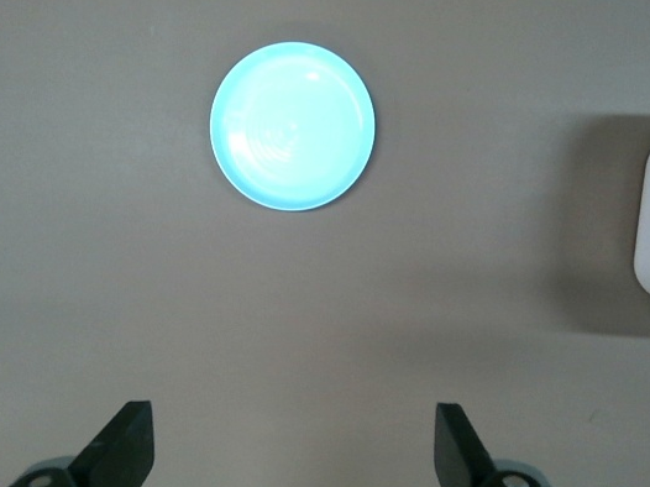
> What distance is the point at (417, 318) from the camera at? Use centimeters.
57.2
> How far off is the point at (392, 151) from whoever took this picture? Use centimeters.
55.5
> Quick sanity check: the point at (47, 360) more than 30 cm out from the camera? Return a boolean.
True
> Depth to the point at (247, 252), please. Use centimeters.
57.0
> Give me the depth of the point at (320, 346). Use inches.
22.8
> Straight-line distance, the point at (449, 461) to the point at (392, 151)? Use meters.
0.454
